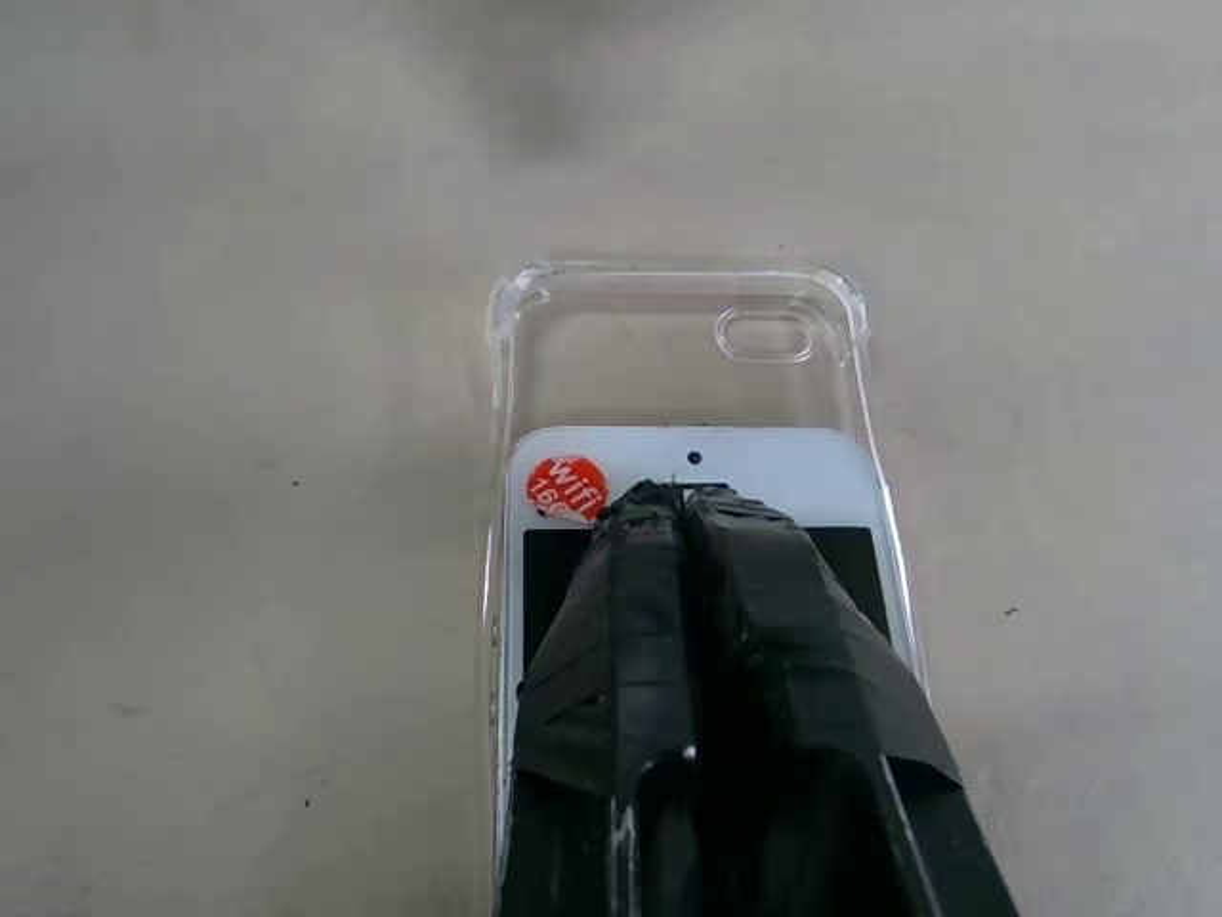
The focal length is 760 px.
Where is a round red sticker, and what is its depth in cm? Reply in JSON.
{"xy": [566, 486], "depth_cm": 10.4}
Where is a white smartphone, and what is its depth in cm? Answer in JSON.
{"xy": [816, 476], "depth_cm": 10.8}
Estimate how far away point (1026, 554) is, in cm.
11.6
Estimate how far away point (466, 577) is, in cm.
10.9
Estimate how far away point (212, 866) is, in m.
0.094
